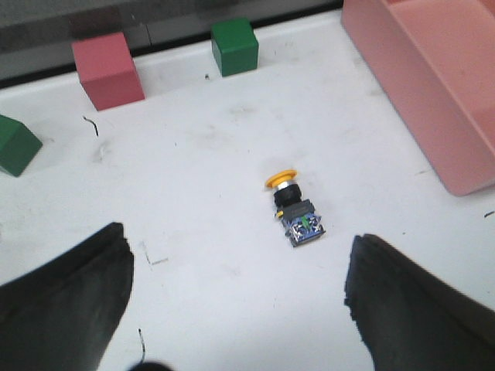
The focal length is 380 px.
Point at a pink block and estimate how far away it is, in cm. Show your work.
Pixel: (109, 77)
Edge pixels: (80, 78), (133, 64)
Apparent span = sqrt((133 - 80)**2 + (78 - 64)**2) = 55 px
Physical span ~ 5.8 cm
Depth = focal length * physical span / apparent span = 380 * 5.8 / 55 = 40.1 cm
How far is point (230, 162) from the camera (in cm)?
44.1
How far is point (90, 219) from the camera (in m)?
0.406
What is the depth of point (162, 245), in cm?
39.5
